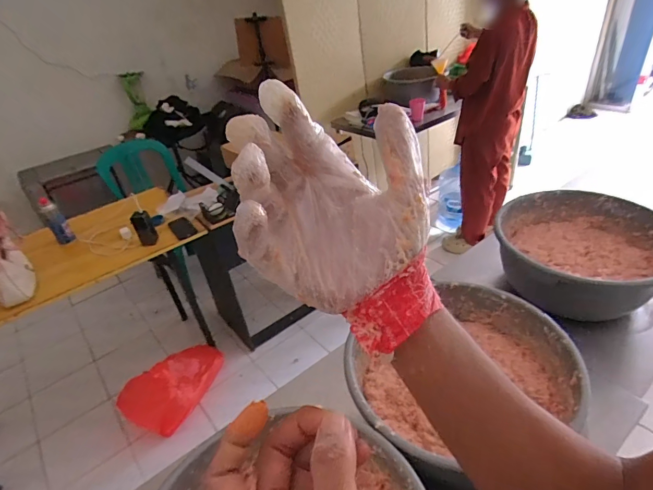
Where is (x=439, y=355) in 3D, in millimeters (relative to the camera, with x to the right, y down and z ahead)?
(77, 76, 270)

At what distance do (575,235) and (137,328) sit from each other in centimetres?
220.1

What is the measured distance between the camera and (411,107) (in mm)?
2019

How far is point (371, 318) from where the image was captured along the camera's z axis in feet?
0.865

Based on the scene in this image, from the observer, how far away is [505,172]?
7.275 feet

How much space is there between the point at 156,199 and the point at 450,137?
1.590 metres

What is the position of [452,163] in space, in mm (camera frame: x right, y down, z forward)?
(854, -550, 2667)

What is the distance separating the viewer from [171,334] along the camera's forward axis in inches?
86.28

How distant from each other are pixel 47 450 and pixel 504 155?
8.605 feet

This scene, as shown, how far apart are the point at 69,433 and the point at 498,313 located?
72.88 inches

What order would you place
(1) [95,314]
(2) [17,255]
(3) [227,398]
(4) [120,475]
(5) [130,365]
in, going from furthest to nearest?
(1) [95,314]
(5) [130,365]
(3) [227,398]
(4) [120,475]
(2) [17,255]

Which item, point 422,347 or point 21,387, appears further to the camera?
point 21,387

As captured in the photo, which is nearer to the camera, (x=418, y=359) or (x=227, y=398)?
(x=418, y=359)

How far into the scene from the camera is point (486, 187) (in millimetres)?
2283

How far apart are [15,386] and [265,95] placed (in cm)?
254.4

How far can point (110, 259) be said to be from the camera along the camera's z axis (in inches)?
56.49

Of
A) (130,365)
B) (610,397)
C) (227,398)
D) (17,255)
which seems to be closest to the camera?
(610,397)

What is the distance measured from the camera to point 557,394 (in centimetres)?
65.8

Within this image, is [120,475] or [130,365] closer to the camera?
[120,475]

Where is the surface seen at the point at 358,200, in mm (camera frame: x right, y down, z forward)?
(21, -29, 263)

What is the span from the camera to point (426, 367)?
0.877 feet

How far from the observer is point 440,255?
2.306 metres

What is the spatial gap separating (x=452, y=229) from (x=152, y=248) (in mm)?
1899
